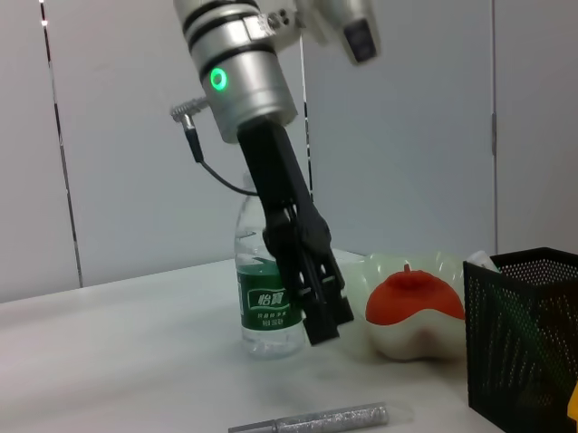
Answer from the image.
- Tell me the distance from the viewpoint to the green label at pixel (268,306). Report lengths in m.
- 0.506 m
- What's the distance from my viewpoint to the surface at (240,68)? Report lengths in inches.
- 14.8 in
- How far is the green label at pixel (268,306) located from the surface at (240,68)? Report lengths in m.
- 0.226 m
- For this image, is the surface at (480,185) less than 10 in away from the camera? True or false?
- false
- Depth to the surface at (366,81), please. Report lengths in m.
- 0.835 m
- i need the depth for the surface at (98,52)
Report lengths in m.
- 0.832 m
